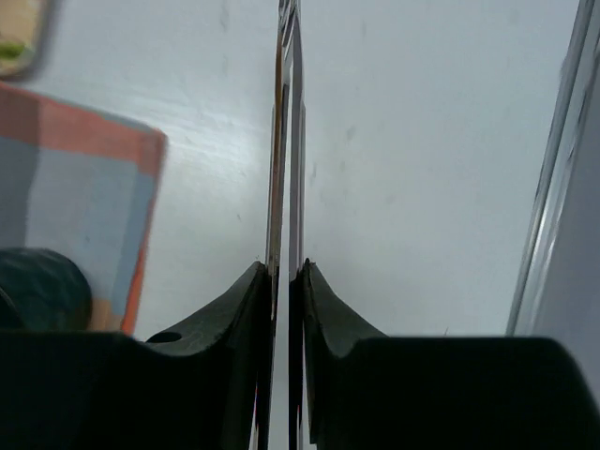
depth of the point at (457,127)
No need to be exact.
That's 29 cm.
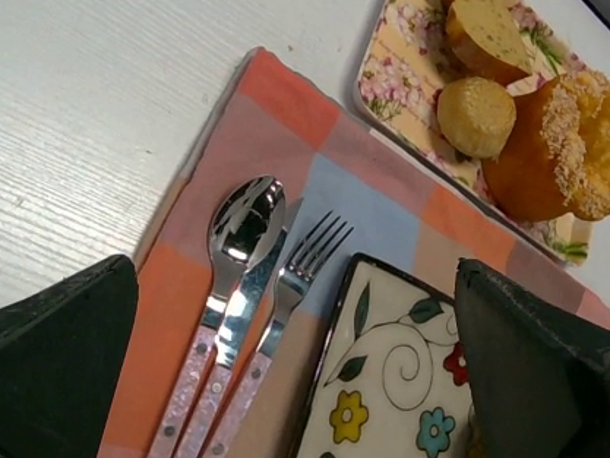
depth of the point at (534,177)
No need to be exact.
That's 45 cm.
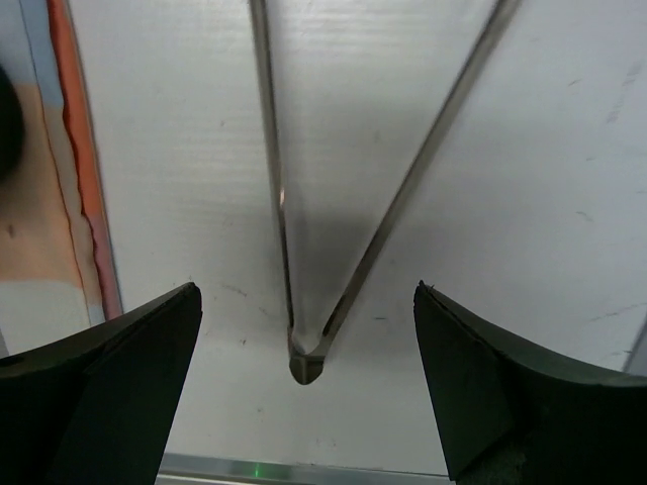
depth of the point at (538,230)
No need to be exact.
That's 20 cm.
